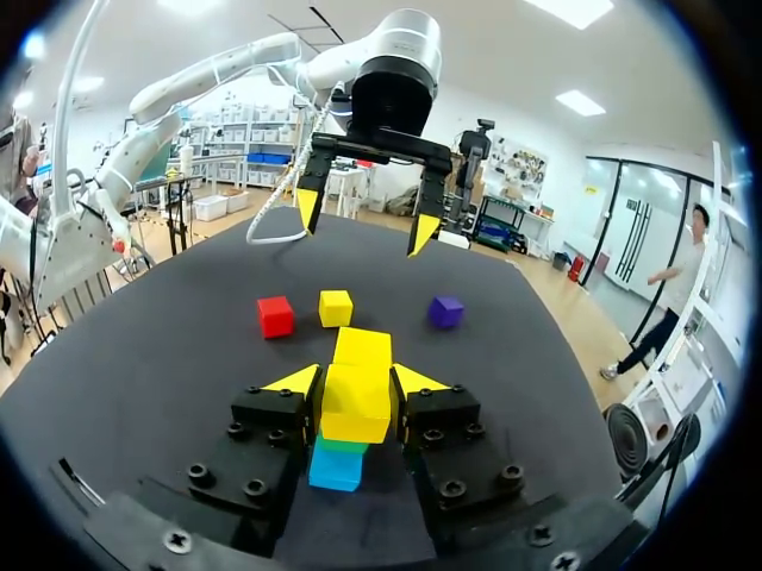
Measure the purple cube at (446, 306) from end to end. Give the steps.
True span ≈ 4.0 cm
Opposite edges: (446, 296), (446, 327)
Span in pixels = 327 − 296 = 31 px
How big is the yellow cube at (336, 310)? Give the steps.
True span ≈ 4.0 cm
Opposite edges: (336, 290), (336, 326)
Span in pixels = 326 − 290 = 36 px
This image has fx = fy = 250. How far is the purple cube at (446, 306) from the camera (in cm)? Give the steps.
Distance from the camera = focal length × true span / span in pixels = 250 × 4.0 / 31 = 32.3 cm
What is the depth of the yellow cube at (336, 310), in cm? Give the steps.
Distance from the camera = focal length × true span / span in pixels = 250 × 4.0 / 36 = 27.8 cm
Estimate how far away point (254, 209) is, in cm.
309.2
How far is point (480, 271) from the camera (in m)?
0.502
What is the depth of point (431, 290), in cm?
39.2
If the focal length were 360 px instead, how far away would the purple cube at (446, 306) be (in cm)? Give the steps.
Distance from the camera = focal length × true span / span in pixels = 360 × 4.0 / 31 = 46.5 cm
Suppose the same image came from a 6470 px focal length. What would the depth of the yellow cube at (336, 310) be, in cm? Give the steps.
Distance from the camera = focal length × true span / span in pixels = 6470 × 4.0 / 36 = 718.9 cm
